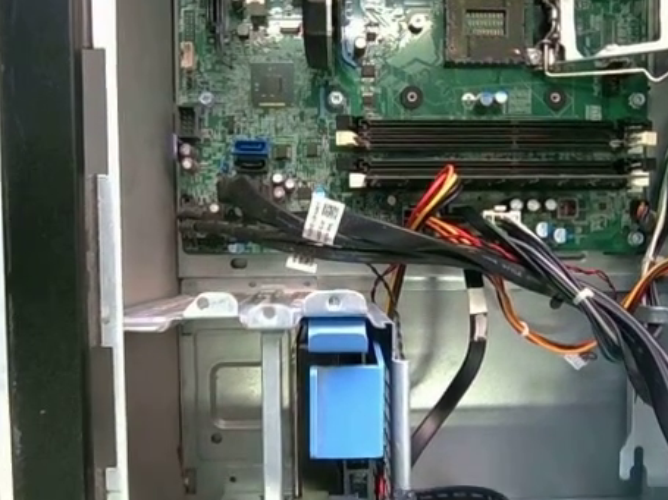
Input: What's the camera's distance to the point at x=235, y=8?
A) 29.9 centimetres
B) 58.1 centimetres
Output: A
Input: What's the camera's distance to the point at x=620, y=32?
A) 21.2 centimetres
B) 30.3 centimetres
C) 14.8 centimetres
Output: B
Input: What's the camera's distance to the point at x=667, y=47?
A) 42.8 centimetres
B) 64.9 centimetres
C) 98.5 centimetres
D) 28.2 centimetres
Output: D
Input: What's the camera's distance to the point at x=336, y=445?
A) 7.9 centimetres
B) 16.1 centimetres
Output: B
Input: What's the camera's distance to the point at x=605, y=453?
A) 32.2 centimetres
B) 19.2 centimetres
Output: A
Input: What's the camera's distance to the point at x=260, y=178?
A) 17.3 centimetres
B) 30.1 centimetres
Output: B
